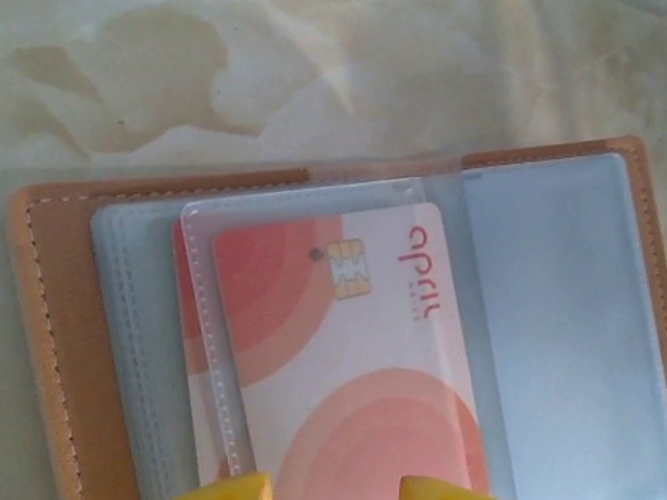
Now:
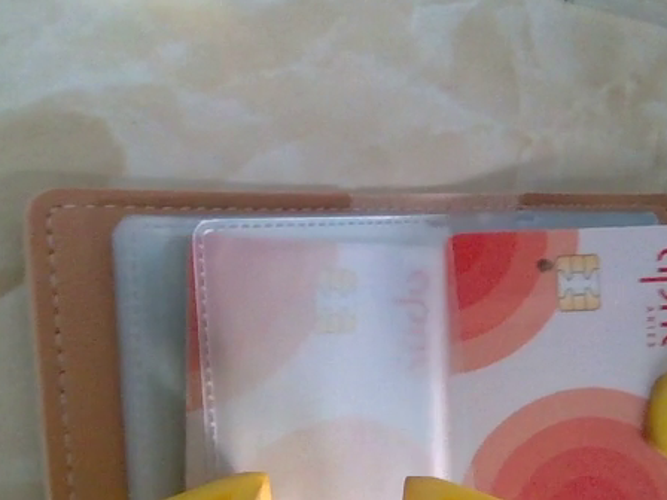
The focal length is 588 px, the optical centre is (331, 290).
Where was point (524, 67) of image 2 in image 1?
[538, 30]
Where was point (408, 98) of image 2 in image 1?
[446, 42]
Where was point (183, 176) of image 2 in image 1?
[271, 79]
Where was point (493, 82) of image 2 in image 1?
[513, 39]
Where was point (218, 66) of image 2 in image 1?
out of view
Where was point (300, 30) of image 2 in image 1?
out of view
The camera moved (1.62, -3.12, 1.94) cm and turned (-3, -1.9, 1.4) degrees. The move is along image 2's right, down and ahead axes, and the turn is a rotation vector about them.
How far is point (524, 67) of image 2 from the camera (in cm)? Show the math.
In image 1: (538, 30)
Lens distortion: small
Corrected for the turn = (538, 30) rotated by (3, 1.9, -1.4) degrees = (559, -17)
Disparity in y = -17 − 67 = -84 px
Pixels from centre = -17 − 290 = -307 px
Depth = (focal length × move down − pixels from centre × move ahead) / disparity = (588 × (-3.12) − (-307) × 1.94) / (-84) = (-1834.56 − (-595.58)) / (-84) = -1238.98 / (-84) = 14.7 cm
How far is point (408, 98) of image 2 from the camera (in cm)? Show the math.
In image 1: (446, 42)
Lens distortion: small
Corrected for the turn = (446, 42) rotated by (3, 1.9, -1.4) degrees = (463, 0)
Disparity in y = 0 − 98 = -98 px
Pixels from centre = 0 − 290 = -290 px
Depth = (focal length × move down − pixels from centre × move ahead) / disparity = (588 × (-3.12) − (-290) × 1.94) / (-98) = (-1834.56 − (-562.6)) / (-98) = -1271.96 / (-98) = 13.0 cm
